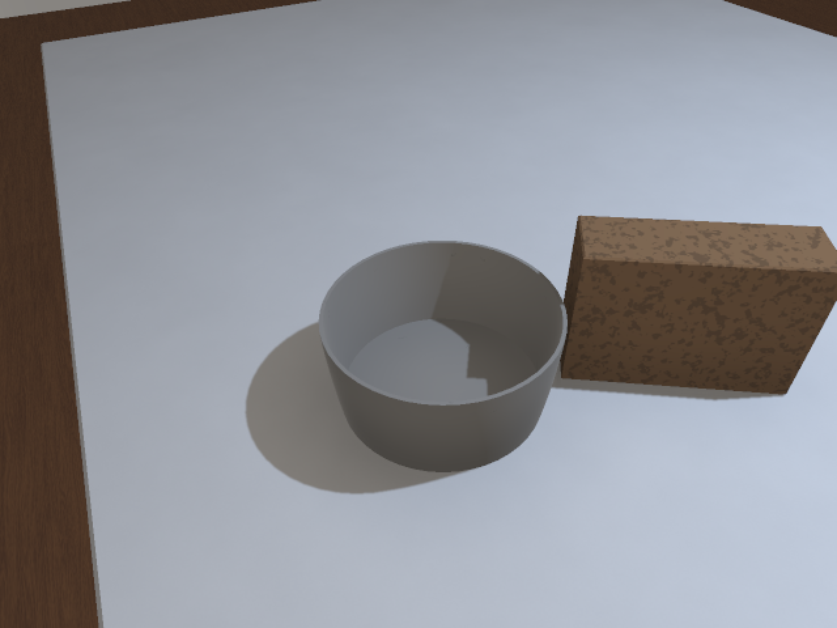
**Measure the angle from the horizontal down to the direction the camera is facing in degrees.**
41

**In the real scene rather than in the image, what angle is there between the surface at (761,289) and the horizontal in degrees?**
90

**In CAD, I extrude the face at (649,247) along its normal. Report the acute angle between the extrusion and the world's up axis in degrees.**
0

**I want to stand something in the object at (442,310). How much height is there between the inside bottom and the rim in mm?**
43

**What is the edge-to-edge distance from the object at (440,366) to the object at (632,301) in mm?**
5

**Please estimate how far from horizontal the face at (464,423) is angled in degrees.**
86

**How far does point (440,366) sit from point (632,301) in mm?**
90

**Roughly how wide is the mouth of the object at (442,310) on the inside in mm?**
96

